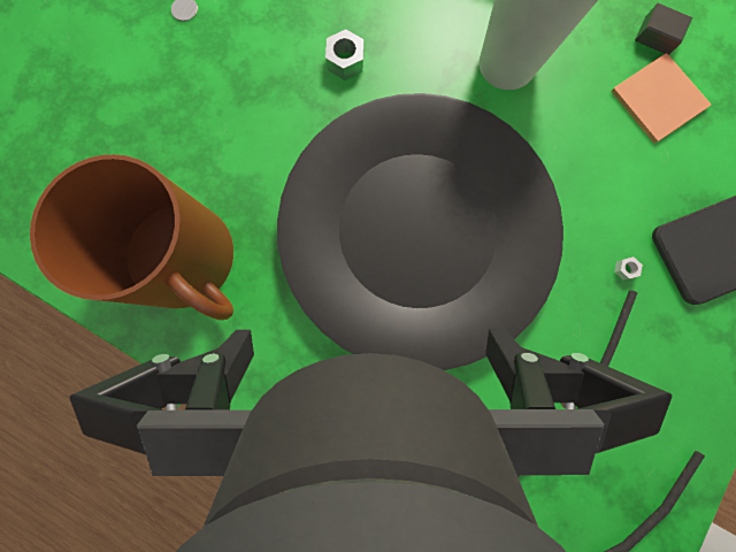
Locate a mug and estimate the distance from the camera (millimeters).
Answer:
[129,236], 318 millimeters

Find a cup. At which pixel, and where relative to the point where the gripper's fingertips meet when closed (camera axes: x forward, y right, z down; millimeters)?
(526, 37), offset (137, 114, -197)

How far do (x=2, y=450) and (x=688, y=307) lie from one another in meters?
1.747

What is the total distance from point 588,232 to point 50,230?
0.399 meters

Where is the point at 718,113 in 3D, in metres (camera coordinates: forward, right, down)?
(0.339, 0.312, -0.145)

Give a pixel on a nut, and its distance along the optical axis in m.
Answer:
(633, 265), 0.316 m

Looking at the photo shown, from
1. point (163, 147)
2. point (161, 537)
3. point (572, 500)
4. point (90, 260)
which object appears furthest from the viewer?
point (161, 537)

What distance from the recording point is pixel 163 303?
275 mm

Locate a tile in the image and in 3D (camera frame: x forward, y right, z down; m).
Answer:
(660,98), at (0.336, 0.258, -0.157)

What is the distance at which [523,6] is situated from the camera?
25.3 cm

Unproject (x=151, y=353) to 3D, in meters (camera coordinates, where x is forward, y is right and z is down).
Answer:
(0.312, -0.178, 0.064)

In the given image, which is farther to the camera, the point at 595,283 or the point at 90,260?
the point at 595,283

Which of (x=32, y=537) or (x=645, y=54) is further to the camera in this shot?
(x=32, y=537)

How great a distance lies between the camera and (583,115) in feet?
1.112

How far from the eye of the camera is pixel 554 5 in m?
0.242

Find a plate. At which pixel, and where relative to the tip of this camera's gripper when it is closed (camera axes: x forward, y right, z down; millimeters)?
(420, 229), offset (183, 44, -63)

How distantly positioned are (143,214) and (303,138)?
0.489 feet

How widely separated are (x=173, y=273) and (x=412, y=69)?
26.9 cm

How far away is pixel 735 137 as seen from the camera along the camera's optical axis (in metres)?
0.336

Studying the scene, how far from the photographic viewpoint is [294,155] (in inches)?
13.19

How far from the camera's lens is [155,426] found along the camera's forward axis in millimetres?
90

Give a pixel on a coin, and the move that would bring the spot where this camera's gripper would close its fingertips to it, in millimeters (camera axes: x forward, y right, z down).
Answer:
(184, 9), offset (215, -171, -271)

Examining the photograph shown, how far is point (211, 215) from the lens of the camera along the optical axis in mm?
294
